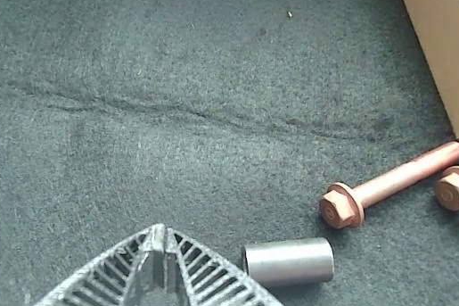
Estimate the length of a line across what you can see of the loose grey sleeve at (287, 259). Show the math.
Actual size ≈ 1.6 cm
Opposite edges: (285, 241), (290, 285)
Apparent size = √((290 - 285)² + (285 - 241)²) = 44 px
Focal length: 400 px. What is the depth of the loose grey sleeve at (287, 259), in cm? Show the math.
Distance = focal length × actual size / apparent size = 400 × 1.6 / 44 = 14.5 cm
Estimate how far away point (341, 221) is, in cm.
15.5
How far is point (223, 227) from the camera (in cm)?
16.6
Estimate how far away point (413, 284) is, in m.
0.160
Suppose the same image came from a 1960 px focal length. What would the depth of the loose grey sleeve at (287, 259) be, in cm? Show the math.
Distance = focal length × actual size / apparent size = 1960 × 1.6 / 44 = 71.3 cm
